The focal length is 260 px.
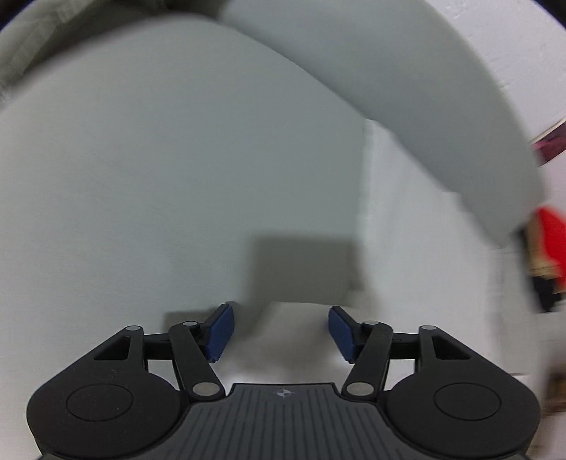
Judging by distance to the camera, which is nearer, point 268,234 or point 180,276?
point 180,276

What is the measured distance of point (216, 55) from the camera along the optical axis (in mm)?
242

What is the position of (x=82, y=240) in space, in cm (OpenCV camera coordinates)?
(-12.5, -0.6, 12.7)

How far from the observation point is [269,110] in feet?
0.816

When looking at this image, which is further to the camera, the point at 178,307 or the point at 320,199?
the point at 320,199

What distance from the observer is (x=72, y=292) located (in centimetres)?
11.5

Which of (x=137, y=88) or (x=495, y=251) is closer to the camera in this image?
(x=137, y=88)

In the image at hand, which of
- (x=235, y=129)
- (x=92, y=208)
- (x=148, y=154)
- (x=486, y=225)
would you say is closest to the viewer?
(x=92, y=208)

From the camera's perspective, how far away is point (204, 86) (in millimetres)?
217

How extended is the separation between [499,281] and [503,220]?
0.448ft

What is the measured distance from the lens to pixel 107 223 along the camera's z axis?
0.458 ft

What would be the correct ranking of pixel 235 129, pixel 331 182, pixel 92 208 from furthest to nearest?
pixel 331 182 > pixel 235 129 > pixel 92 208

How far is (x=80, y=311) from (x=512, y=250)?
0.768 m

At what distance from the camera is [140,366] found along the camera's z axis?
0.065 metres

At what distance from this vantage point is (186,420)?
0.048m

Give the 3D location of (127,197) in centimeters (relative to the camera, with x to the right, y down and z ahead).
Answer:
(-10.5, -3.5, 15.2)

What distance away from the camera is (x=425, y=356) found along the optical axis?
72 millimetres

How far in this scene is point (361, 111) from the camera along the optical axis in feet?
1.112

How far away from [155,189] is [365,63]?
36.1 cm

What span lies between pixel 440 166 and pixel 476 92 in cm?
16.3

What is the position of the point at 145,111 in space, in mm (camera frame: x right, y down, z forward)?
(-118, -117, 177)

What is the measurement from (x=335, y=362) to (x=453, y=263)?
0.286 m

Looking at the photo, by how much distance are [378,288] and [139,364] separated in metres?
0.222
